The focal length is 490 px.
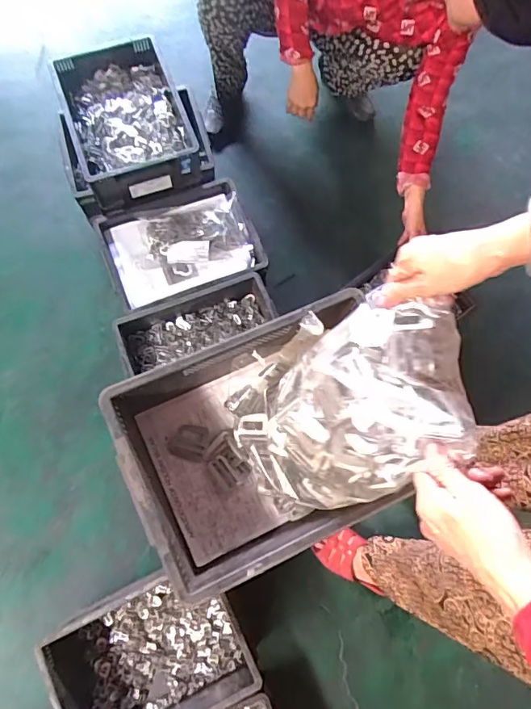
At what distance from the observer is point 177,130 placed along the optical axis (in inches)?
42.05

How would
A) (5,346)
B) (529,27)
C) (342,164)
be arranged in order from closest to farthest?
(529,27), (5,346), (342,164)

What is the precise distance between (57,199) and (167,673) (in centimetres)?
117.5

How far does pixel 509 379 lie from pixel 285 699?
944 millimetres

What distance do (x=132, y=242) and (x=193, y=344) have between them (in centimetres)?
27.1

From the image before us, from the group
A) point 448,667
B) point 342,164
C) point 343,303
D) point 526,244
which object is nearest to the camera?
point 526,244

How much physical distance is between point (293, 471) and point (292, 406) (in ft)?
0.27

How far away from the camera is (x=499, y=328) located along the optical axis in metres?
1.26

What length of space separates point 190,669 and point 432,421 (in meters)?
0.85

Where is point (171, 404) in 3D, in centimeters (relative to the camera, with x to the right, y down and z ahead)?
(-12.7, 6.7, 66.0)

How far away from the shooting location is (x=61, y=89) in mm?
1067

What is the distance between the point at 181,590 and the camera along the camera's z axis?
1.638 ft

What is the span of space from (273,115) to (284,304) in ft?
1.93

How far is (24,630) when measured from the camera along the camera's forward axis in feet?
3.56

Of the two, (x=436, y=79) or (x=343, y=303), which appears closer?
(x=343, y=303)

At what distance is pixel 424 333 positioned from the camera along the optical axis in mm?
456

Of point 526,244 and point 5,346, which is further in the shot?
point 5,346

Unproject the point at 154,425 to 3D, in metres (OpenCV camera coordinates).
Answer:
(-0.147, 0.093, 0.648)

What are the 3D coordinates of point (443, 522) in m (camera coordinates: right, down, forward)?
(0.131, 0.124, 0.361)

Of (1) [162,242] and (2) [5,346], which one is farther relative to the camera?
(2) [5,346]

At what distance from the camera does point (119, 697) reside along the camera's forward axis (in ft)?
3.14

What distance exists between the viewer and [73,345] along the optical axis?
48.85 inches

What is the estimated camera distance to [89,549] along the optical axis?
1127 mm
